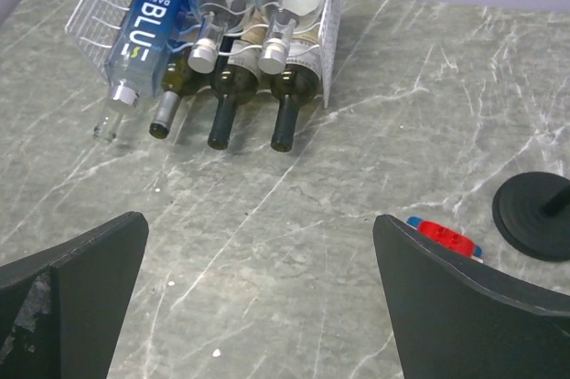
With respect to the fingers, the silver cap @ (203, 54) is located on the left.
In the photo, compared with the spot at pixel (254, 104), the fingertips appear lower.
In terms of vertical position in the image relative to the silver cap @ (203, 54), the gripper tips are further down.
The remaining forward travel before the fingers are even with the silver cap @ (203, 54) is 0.341 m.
